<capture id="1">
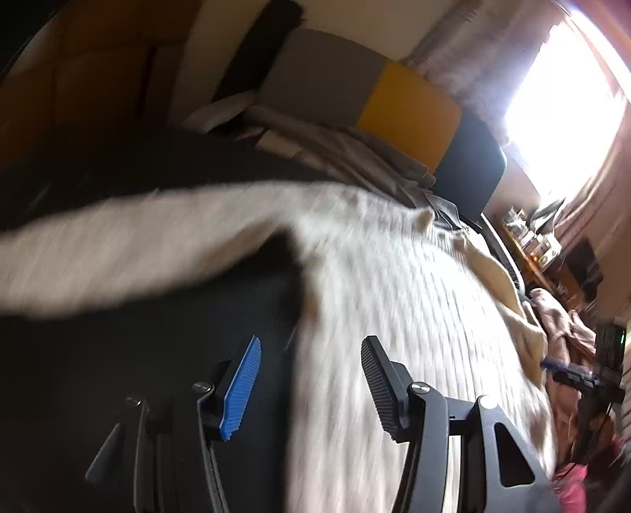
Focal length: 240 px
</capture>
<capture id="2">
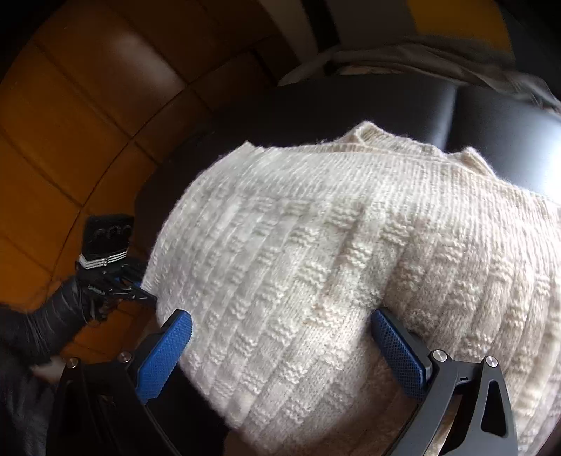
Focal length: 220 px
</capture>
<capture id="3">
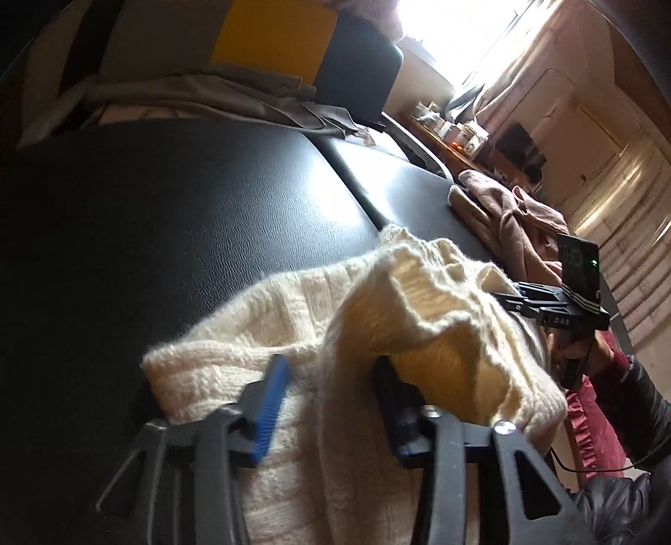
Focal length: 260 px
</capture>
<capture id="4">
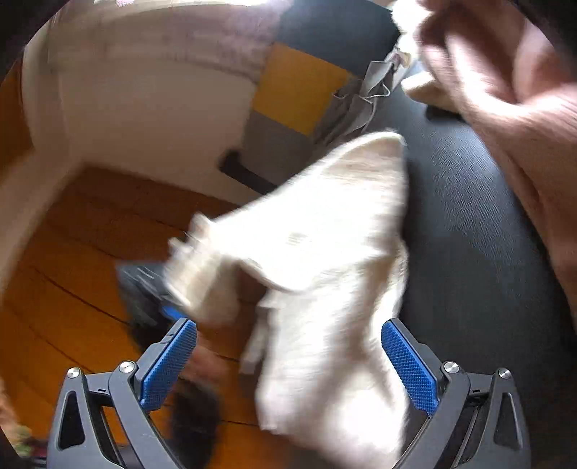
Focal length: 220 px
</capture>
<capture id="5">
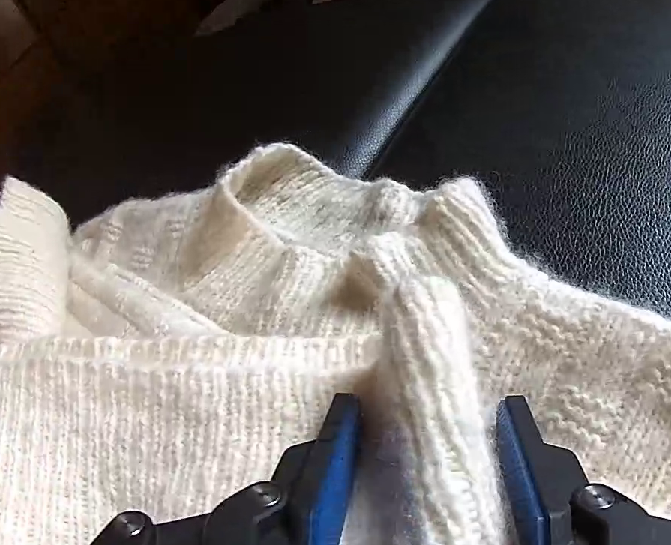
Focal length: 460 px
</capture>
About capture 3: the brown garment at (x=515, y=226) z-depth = 40.8 cm
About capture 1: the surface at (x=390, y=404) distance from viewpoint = 6.9 cm
